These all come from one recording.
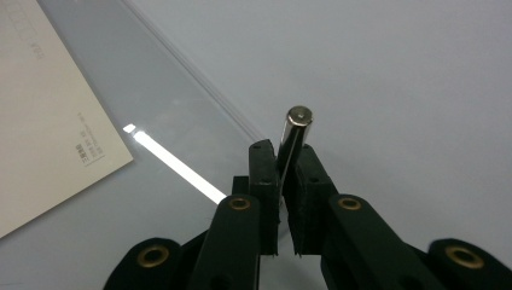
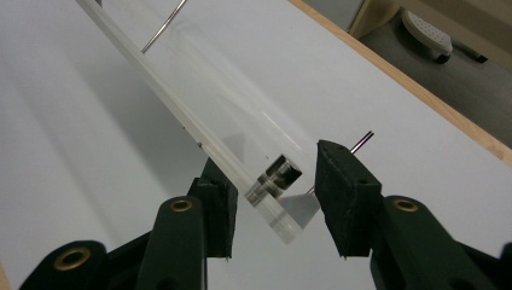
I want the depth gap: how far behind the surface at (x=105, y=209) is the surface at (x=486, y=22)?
roughly 81.1cm

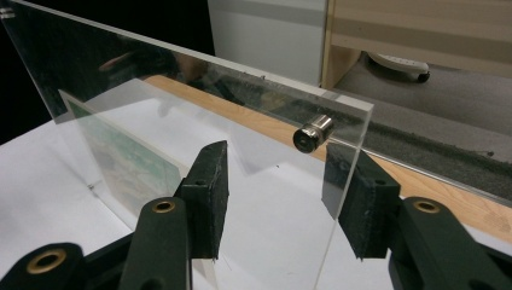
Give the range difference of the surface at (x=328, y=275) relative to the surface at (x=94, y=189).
roughly -9.3cm

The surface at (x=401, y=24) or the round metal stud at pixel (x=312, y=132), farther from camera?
the surface at (x=401, y=24)

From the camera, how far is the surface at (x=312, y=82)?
roughly 148.3cm

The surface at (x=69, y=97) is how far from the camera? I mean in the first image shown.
roughly 14.2cm

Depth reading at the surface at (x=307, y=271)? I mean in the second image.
roughly 22.9cm

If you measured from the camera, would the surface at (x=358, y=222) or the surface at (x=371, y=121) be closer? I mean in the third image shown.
the surface at (x=358, y=222)

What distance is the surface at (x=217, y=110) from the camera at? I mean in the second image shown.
roughly 31.2cm

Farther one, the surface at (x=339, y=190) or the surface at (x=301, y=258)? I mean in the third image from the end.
the surface at (x=339, y=190)

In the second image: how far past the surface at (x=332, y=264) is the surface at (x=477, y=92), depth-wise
roughly 122.2cm

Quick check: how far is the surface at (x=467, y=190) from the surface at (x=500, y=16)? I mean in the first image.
roughly 15.1cm

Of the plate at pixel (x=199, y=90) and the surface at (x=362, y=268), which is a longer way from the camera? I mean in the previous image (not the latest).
the plate at pixel (x=199, y=90)

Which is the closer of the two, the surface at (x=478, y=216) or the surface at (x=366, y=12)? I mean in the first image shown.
the surface at (x=478, y=216)

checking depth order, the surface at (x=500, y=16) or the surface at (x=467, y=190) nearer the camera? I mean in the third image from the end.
the surface at (x=467, y=190)

